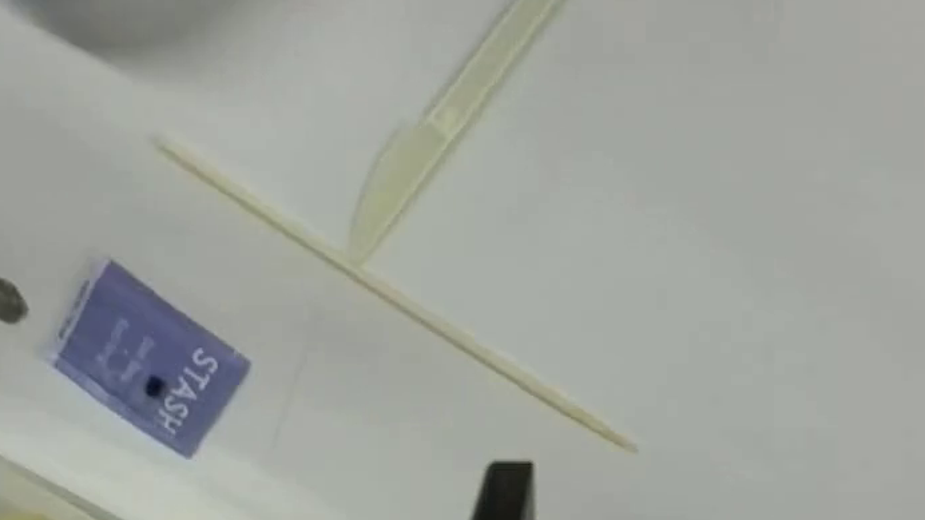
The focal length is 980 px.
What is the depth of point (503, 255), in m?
0.37
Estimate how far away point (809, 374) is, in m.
0.36
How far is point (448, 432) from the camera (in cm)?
41.3
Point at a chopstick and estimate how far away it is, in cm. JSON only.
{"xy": [416, 309], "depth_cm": 39.1}
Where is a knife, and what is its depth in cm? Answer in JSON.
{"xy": [455, 112], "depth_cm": 35.2}
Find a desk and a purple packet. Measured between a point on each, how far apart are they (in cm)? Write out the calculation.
Desk: pixel (816, 247), depth ≈ 34.5 cm
Purple packet: pixel (150, 358), depth ≈ 42.7 cm
Gap across the image ≈ 27.4 cm
Depth gap = 42.7 - 34.5 = 8.2 cm
Total distance = sqrt(gap across the image^2 + depth gap^2) = sqrt(27.4^2 + 8.2^2) = 28.6 cm
